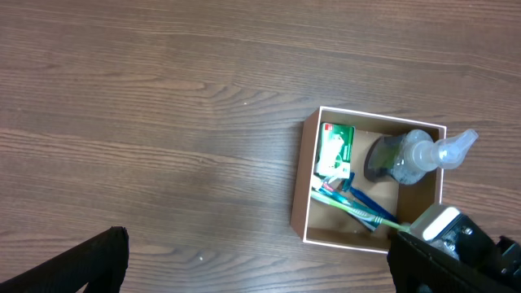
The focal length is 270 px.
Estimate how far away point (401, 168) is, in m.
0.362
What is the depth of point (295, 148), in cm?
46.0
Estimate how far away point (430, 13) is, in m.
0.502
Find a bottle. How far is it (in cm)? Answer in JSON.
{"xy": [405, 155], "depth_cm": 35.4}
